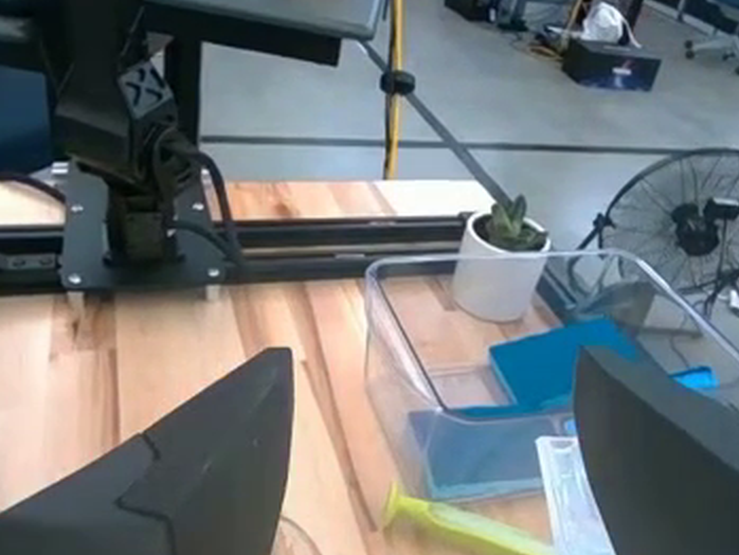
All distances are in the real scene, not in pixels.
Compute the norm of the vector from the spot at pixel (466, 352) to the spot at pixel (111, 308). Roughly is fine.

~293 millimeters

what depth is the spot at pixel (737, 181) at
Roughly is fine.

~1979 millimeters

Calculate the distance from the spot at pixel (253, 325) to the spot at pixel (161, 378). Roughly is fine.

~90 millimeters

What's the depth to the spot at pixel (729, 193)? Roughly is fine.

~2005 millimeters

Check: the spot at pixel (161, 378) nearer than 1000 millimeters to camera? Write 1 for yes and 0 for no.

1

